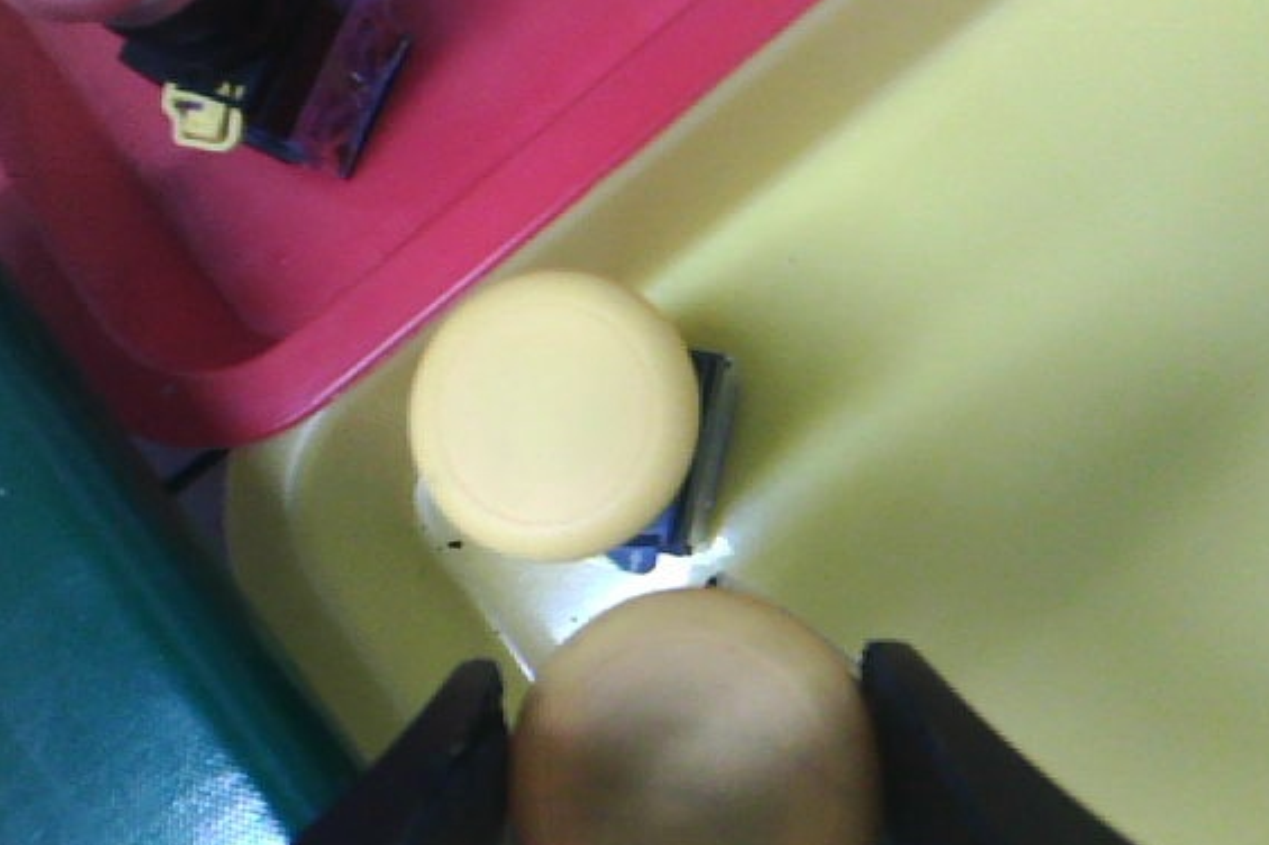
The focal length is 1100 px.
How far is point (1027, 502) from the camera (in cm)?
20.8
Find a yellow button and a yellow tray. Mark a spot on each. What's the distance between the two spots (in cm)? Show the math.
Yellow button: at (553, 392), depth: about 14.2 cm
Yellow tray: at (1032, 234), depth: about 21.2 cm
Difference across the image: about 9.0 cm
Depth difference = 21.2 - 14.2 = 7.0 cm
Straight-line distance = sqrt(difference across the image^2 + depth difference^2) = sqrt(9.0^2 + 7.0^2) = 11.4 cm
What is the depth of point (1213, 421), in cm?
20.4
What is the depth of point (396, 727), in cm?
18.9
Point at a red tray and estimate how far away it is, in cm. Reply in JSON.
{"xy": [227, 286], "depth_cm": 23.1}
